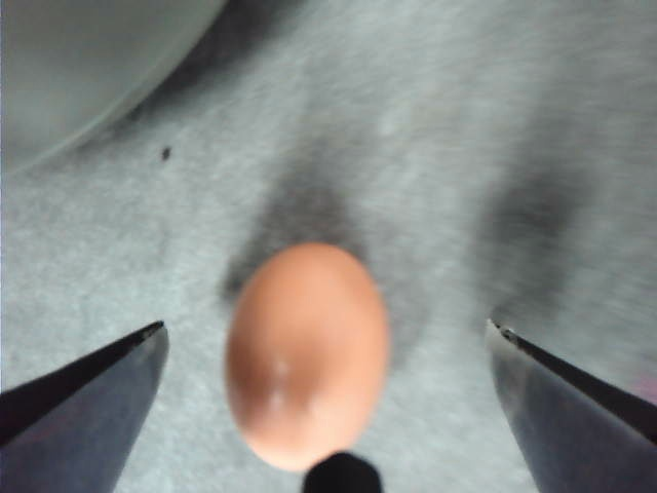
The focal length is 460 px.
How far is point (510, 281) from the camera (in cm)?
13.9
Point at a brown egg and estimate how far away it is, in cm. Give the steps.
Pixel: (306, 348)
Edges: (307, 243), (307, 467)
Size in the image = 467 − 243 = 224 px
Actual size ≈ 5.7 cm
Depth = focal length × actual size ÷ size in the image = 460 × 5.7 ÷ 224 = 11.7 cm
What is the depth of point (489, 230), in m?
0.138
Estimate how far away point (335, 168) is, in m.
0.142
